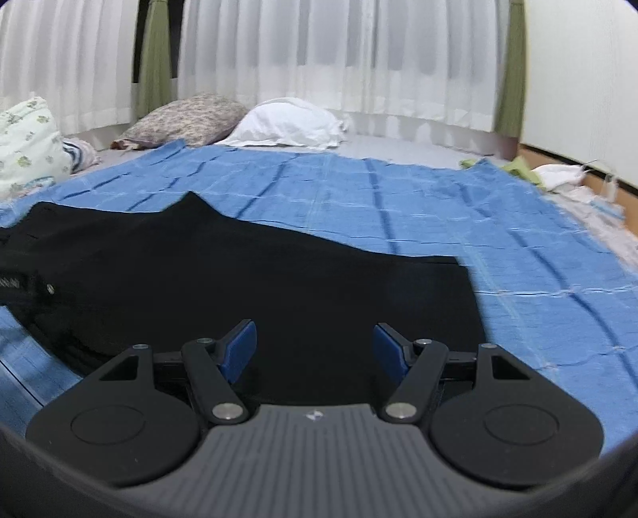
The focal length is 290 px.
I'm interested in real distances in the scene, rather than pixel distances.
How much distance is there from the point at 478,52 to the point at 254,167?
5.260 ft

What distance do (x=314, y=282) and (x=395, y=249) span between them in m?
0.146

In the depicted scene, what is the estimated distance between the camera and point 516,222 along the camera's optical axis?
46.0 centimetres

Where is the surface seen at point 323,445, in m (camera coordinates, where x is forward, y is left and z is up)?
(0.047, -0.001, -0.035)

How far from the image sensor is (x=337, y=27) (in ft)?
4.436

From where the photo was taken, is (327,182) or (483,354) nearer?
(483,354)

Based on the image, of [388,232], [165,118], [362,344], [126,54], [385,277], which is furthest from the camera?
[126,54]

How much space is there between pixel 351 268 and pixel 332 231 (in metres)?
0.134

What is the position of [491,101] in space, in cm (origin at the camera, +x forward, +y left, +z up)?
(140.0, -105.0, 90.4)

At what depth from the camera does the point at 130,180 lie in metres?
0.601

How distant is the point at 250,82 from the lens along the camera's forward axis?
1.579m

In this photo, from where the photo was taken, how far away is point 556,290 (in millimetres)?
260

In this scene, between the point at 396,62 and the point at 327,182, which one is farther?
the point at 396,62

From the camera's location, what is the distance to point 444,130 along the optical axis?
1.595m

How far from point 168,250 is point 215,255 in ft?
0.174

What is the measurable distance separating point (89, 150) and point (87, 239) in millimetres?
959

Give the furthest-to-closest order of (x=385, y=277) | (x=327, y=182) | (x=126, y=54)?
(x=126, y=54) > (x=327, y=182) > (x=385, y=277)

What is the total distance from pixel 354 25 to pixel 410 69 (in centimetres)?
41.5

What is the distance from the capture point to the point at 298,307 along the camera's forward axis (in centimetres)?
21.1

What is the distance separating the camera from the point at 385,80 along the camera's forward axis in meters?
1.481

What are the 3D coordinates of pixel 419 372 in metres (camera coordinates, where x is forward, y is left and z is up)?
(0.073, -0.028, -0.032)

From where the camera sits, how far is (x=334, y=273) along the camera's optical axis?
25.1 cm
